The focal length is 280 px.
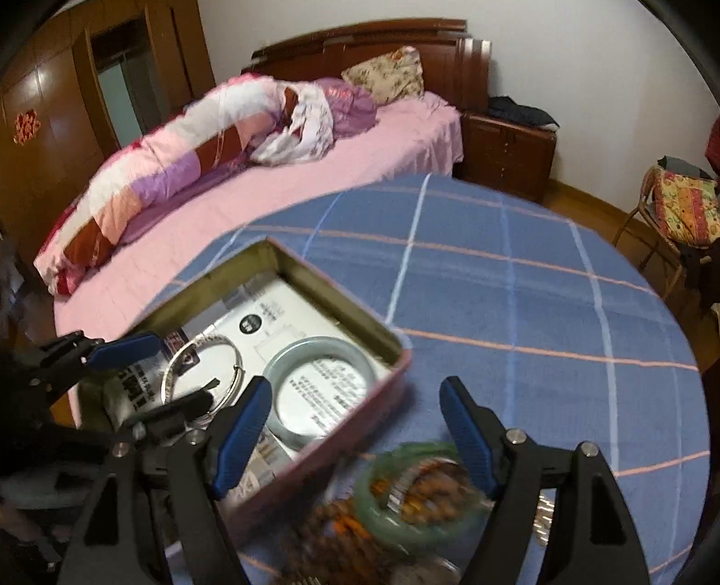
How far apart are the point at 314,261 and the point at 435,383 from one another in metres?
0.14

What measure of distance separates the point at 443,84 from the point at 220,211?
1423 millimetres

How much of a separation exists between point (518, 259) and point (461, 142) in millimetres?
1385

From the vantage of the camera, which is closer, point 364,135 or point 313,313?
point 313,313

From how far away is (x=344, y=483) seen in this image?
128mm

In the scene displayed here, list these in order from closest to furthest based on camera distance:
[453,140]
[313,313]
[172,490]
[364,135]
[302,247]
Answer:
[172,490] → [313,313] → [302,247] → [364,135] → [453,140]

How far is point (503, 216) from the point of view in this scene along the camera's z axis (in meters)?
0.26

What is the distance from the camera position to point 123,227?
61.0 centimetres

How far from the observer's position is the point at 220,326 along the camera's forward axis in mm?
201

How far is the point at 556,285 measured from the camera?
0.20 meters

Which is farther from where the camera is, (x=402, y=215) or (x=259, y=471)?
(x=402, y=215)

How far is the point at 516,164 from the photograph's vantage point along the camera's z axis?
124.1cm

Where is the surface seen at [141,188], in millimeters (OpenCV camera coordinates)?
(-641, -320, 601)

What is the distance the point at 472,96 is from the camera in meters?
1.20

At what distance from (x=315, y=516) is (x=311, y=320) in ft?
0.43

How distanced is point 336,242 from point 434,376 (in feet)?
0.49

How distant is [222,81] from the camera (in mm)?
2124

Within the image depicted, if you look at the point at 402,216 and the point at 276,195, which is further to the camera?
the point at 276,195

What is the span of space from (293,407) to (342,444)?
48mm

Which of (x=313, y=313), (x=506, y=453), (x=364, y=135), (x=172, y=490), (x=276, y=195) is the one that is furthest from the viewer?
(x=364, y=135)

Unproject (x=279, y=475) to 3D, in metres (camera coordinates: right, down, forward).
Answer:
(-0.033, 0.074, 0.093)

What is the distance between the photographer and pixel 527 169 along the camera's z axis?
1221 mm

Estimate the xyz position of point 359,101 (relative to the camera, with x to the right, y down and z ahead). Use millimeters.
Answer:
(4, -784, 956)
